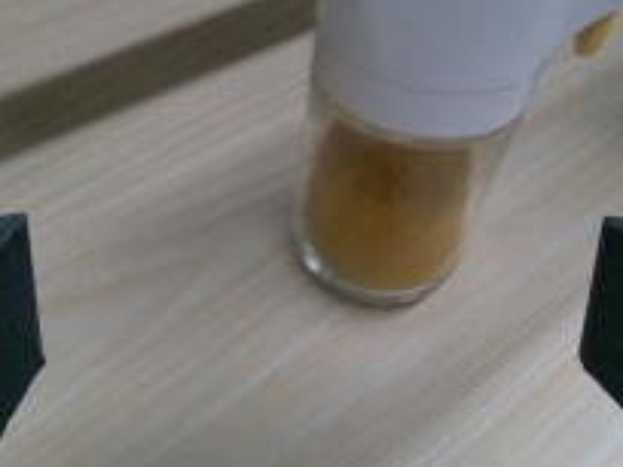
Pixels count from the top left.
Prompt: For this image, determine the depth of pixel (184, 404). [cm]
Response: about 19.1 cm

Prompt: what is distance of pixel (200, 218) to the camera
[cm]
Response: about 23.7 cm

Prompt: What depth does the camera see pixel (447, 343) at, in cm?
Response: about 21.6 cm

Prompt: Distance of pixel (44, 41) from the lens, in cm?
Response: about 29.9 cm

